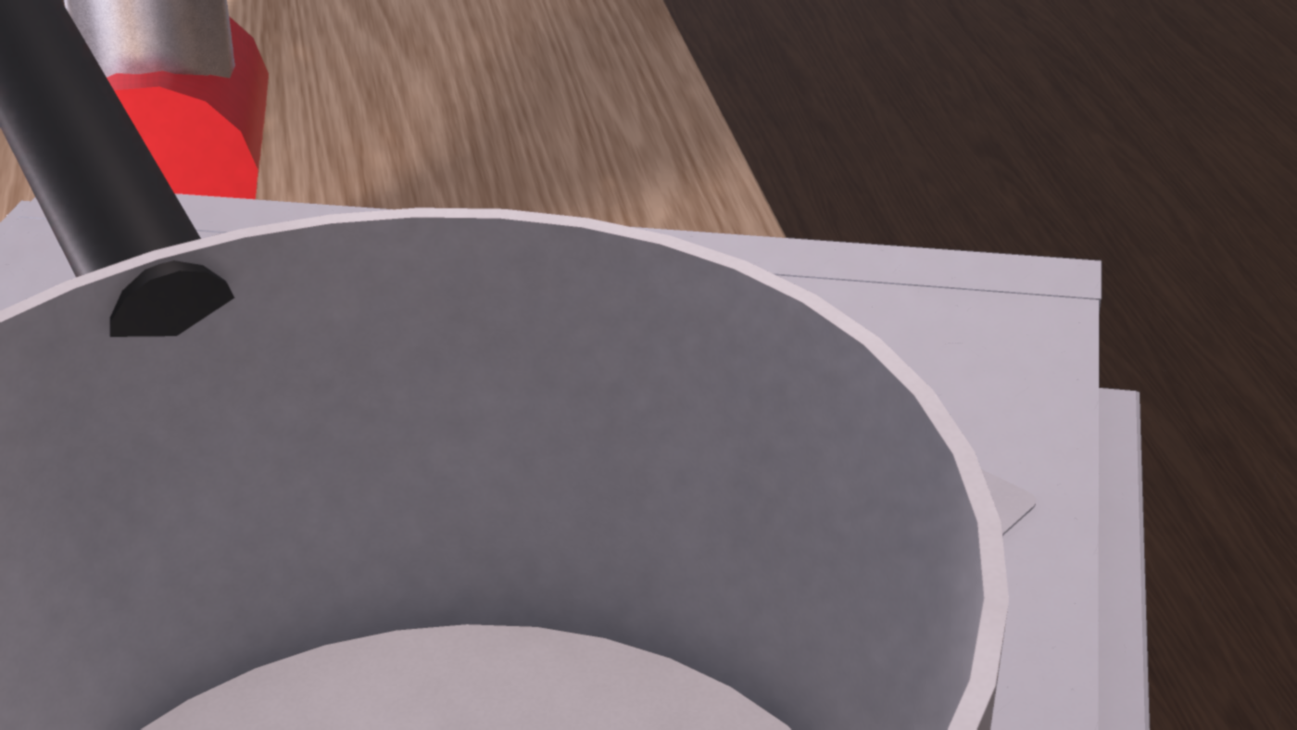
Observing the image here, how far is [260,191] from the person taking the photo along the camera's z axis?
1197mm

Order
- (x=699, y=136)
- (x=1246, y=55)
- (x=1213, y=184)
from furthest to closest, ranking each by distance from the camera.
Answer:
(x=1246, y=55), (x=1213, y=184), (x=699, y=136)

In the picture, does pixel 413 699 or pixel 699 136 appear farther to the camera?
pixel 699 136

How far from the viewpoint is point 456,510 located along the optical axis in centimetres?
33.6

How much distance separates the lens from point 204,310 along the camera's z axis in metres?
0.302

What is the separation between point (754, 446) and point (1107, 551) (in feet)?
0.431

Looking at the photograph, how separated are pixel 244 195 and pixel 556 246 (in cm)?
66.0

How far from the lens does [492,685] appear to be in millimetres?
339

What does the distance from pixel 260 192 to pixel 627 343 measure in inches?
36.70

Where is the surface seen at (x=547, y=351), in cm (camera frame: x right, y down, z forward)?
(-1.8, -0.2, 31.3)

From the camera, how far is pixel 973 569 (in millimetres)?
236

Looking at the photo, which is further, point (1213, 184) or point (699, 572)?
point (1213, 184)

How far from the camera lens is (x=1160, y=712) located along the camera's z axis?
1.648m

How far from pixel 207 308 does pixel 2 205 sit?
96.6 cm

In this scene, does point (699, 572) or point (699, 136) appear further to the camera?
point (699, 136)

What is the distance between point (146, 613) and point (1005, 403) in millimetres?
196

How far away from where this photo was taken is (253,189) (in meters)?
0.927

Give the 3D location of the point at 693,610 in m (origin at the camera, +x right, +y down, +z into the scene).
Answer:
(0.008, 0.045, 0.331)

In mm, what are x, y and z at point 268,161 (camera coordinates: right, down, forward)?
(-260, -139, 1230)

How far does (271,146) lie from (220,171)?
0.335 m

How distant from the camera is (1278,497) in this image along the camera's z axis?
1.888m

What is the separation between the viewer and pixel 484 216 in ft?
0.987

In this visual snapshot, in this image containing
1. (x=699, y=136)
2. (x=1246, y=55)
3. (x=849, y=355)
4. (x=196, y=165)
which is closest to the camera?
(x=849, y=355)
